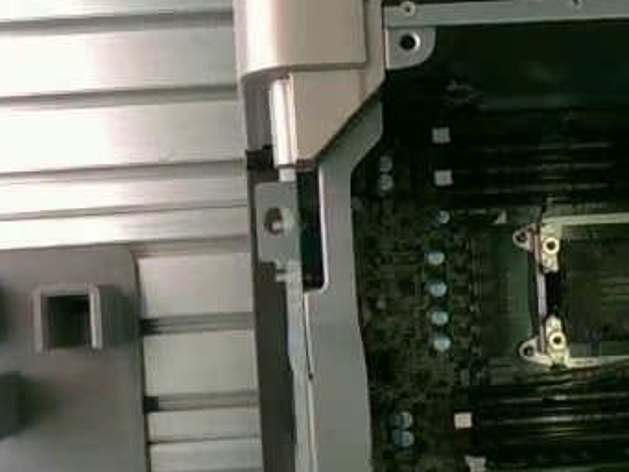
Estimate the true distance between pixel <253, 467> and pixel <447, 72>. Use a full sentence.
A straight line from pixel <253, 467> to pixel <447, 72> would be 21.3 centimetres long.

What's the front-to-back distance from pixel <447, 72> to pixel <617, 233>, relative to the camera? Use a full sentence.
In this image, pixel <617, 233> is behind pixel <447, 72> by roughly 6.7 centimetres.

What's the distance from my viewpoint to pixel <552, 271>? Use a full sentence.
From the viewpoint of this photo, pixel <552, 271> is 36.6 centimetres away.

